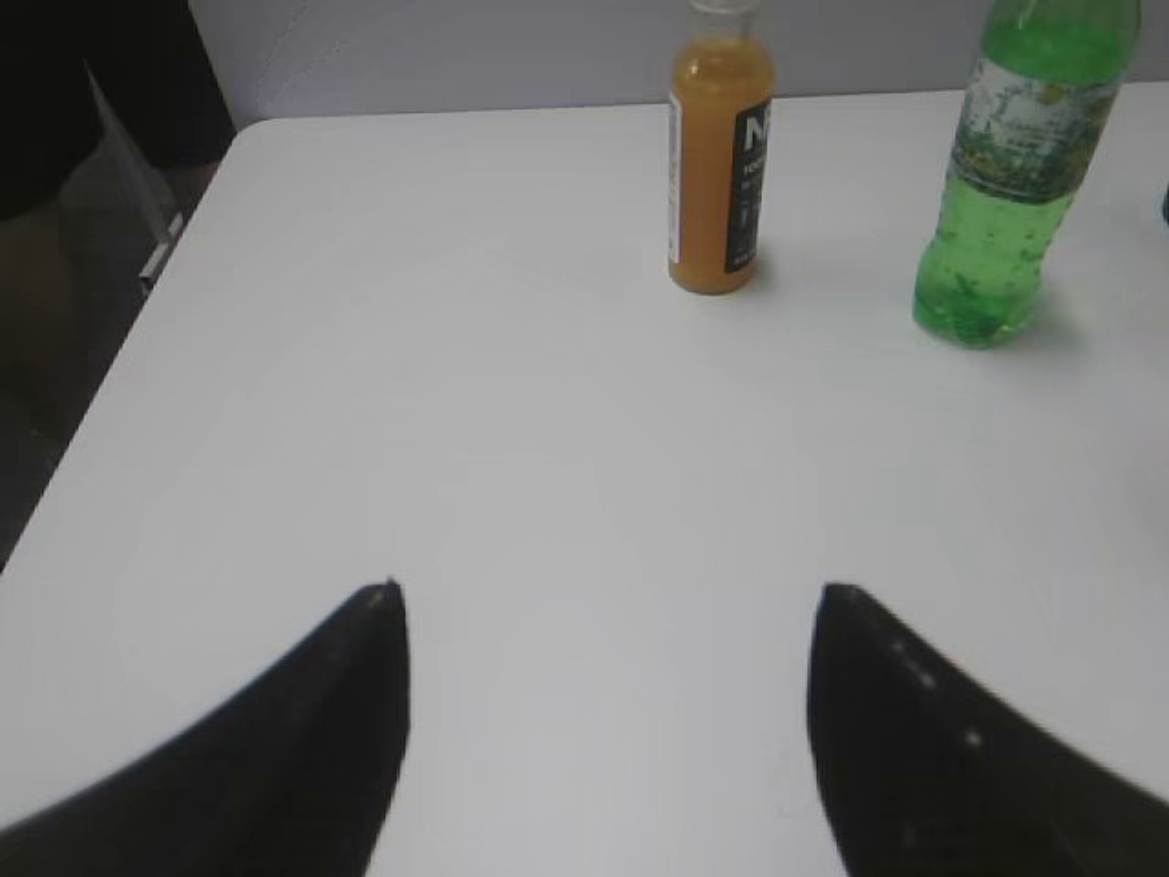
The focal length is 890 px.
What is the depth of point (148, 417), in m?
0.44
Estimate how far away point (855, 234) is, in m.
0.54
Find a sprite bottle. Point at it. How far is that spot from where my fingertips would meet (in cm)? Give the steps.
Where the fingertips would meet: pixel (606, 655), depth ≈ 12.0 cm
Sprite bottle: pixel (1049, 72), depth ≈ 34.8 cm
Ahead = object depth − fingertip depth = 34.8 − 12.0 = 22.8 cm
Right of the fingertips ≈ 17.5 cm
Down from the fingertips ≈ -16.4 cm
Distance = √(ahead² + right² + down²) = √(22.8² + 17.5² + (-16.4)²) = 33.1 cm
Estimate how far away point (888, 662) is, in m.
0.10
